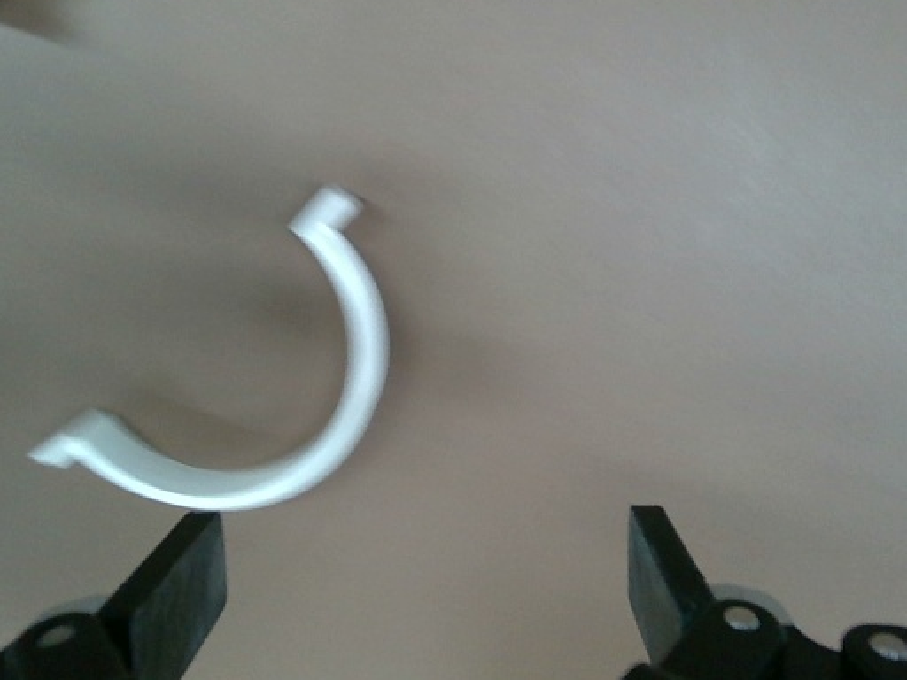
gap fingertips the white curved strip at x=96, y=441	9.4 in
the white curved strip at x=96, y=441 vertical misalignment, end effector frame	1.5 in down
